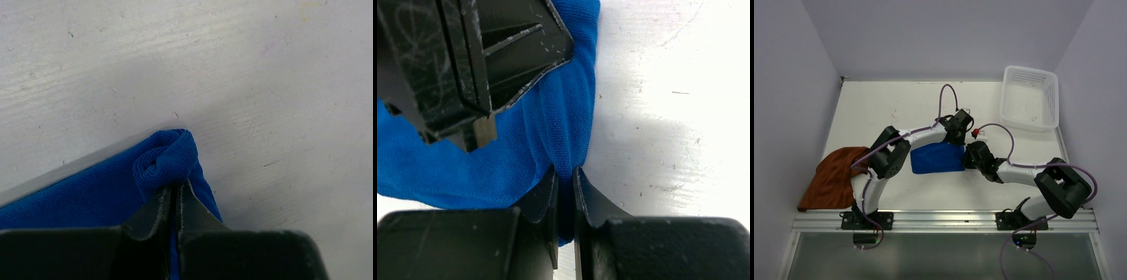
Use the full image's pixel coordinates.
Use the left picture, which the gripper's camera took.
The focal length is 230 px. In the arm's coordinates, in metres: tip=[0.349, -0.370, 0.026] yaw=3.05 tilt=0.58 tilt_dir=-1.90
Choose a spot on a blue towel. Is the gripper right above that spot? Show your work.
Blue towel: at (87, 201)
Where the gripper would land: (175, 170)
Offset right in the picture ≈ -0.060 m
Offset up in the picture ≈ -0.016 m
Picture right, in the arm's axes = (cos(yaw), sin(yaw)) = (cos(3.05), sin(3.05)) = (-0.996, 0.091)
Picture up, in the arm's axes = (-sin(yaw), cos(yaw)) = (-0.091, -0.996)
Move = offset right × picture right + offset up × picture up = -0.060 × (-0.996, 0.091) + (-0.016) × (-0.091, -0.996) = (0.061, 0.010) m
Target = tip + move = (0.349, -0.370) + (0.061, 0.010) = (0.410, -0.360) m
Distance to move = √(0.061² + 0.010²) = 0.062 m
Lined up (within 0.02 m)? 0.062 ≥ 0.02, so no
